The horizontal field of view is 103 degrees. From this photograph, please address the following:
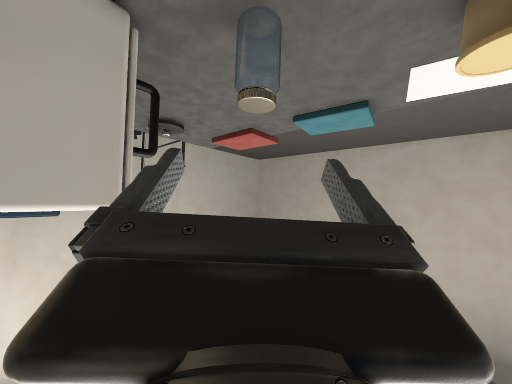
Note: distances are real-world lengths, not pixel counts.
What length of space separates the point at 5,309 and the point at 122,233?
4.104m

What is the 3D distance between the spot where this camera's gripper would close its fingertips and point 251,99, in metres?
0.201

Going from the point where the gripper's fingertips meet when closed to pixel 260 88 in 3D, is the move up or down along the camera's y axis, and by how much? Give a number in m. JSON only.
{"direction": "up", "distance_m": 0.137}

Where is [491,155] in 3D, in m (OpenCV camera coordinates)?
(3.446, -0.534, 2.997)

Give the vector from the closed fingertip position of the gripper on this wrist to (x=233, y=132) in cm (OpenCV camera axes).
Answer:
(-10.2, -25.1, 77.6)

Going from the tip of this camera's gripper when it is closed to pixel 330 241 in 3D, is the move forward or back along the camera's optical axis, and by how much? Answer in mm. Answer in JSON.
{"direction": "back", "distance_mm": 91}

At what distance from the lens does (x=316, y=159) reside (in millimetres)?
4799

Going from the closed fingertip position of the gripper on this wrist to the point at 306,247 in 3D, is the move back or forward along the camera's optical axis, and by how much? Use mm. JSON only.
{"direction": "back", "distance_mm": 94}

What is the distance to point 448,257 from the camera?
3.257 meters

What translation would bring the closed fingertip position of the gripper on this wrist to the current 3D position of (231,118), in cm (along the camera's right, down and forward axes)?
(-9.2, -25.7, 61.4)

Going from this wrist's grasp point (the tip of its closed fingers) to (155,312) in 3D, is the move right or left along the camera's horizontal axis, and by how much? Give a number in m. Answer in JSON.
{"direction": "left", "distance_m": 0.023}

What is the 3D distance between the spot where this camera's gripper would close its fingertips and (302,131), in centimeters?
337.6

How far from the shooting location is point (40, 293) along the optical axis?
2.706 meters

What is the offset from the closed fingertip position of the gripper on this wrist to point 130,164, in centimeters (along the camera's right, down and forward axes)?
(-20.3, -2.3, 17.0)

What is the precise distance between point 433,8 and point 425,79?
219 mm

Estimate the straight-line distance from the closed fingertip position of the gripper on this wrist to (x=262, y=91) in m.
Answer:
0.202

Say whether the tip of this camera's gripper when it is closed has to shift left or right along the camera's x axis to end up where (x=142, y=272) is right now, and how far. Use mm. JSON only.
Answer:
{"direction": "left", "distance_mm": 30}

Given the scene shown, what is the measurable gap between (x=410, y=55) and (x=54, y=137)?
620mm

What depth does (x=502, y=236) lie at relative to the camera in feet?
9.513

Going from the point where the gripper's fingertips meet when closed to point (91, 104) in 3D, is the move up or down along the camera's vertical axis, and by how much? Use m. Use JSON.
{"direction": "up", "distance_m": 0.103}
